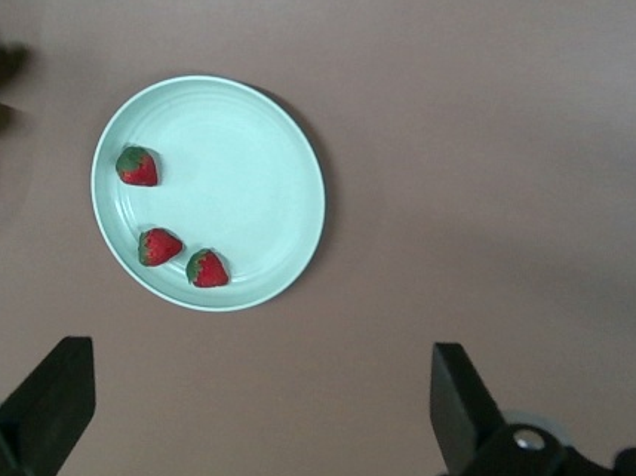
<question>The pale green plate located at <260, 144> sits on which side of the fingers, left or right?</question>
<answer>My answer: left.</answer>
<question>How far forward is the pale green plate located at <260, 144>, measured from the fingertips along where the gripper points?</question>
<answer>310 millimetres forward.</answer>
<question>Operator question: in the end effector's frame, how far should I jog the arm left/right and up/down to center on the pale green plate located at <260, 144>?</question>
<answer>It's 22 millimetres left and 46 millimetres up in the gripper's frame.</answer>
